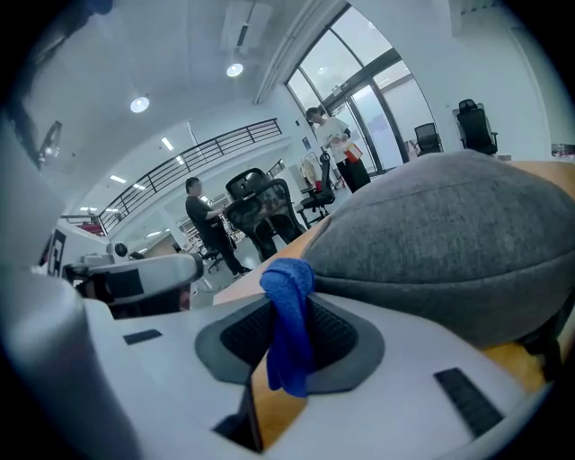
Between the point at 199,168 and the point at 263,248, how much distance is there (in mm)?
4374

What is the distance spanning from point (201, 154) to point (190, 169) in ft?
2.280

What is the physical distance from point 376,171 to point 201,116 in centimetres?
654.1

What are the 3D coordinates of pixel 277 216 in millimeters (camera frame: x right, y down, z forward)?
(-84, -72, 1062)

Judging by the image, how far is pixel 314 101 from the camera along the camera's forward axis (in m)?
3.601

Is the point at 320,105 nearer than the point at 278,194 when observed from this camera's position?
No

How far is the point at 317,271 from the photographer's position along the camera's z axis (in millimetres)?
138

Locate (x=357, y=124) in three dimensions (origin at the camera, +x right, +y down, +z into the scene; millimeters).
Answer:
(1973, -2876, 3099)

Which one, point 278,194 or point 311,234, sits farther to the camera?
point 278,194

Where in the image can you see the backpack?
[449,225]

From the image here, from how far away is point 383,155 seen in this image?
3.043 m

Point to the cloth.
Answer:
(290, 328)

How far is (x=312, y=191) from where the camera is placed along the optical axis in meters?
2.034

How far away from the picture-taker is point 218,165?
4158 mm

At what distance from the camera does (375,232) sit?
105mm

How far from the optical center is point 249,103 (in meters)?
4.587

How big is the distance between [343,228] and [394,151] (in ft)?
13.709

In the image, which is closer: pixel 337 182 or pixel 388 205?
pixel 388 205

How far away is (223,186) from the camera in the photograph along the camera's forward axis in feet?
18.086
